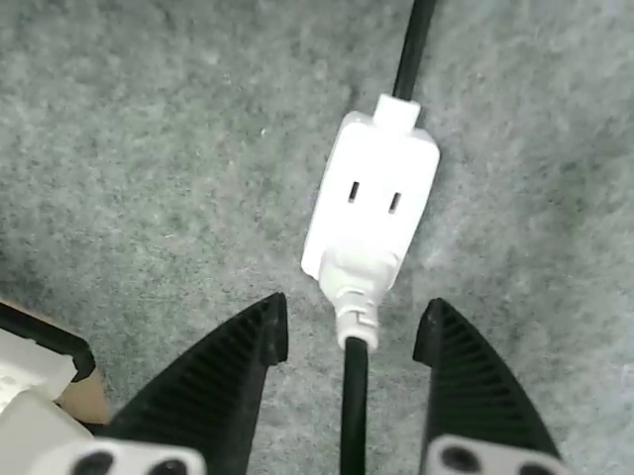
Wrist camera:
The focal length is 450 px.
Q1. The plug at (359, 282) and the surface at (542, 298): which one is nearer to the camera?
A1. the plug at (359, 282)

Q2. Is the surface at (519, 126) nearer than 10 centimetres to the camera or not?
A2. no

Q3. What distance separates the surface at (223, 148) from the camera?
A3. 14.0 centimetres

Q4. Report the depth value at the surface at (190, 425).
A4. 8.3 centimetres

